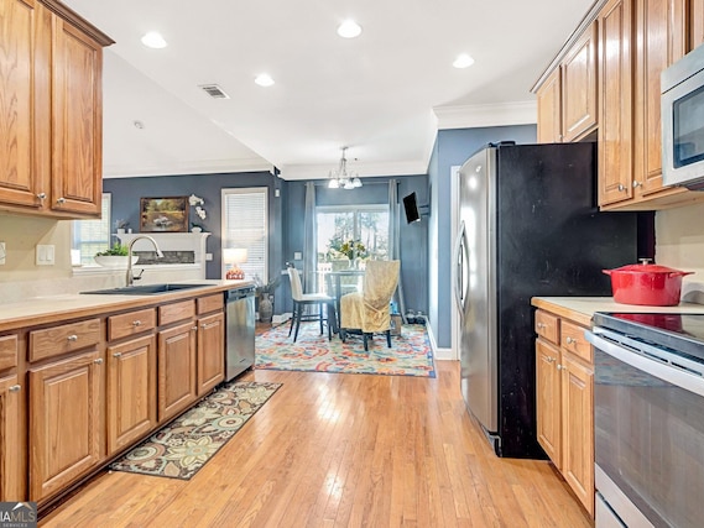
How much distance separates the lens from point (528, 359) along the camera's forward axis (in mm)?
2132

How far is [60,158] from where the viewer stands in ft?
6.58

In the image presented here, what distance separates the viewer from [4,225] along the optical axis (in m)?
2.04

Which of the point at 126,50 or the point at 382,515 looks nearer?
the point at 382,515

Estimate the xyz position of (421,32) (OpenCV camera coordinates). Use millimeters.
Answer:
(484, -1613, 2666)

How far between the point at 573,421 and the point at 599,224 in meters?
1.06

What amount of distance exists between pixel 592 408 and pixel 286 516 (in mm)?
1334

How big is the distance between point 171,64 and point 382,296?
3.04m

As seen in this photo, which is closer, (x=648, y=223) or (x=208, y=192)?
(x=648, y=223)

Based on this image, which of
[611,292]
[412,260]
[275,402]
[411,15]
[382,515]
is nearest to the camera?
[382,515]

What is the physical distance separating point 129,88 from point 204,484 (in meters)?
4.89

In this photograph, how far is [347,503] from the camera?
1719 millimetres

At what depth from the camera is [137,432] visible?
2.14 metres

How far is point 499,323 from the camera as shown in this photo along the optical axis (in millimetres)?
2156

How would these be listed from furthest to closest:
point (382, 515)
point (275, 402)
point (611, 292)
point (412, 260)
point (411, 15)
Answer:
1. point (412, 260)
2. point (275, 402)
3. point (411, 15)
4. point (611, 292)
5. point (382, 515)

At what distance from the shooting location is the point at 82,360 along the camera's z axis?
1.78 metres

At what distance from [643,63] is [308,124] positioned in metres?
3.55

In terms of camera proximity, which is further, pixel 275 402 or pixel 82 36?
pixel 275 402

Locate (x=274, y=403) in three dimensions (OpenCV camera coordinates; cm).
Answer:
(-59, 107, 292)

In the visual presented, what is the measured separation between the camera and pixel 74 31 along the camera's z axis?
2.08 meters

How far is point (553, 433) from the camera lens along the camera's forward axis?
186 cm

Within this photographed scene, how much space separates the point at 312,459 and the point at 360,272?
10.6ft

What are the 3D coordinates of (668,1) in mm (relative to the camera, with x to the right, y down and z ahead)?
(1247, -1032, 1499)
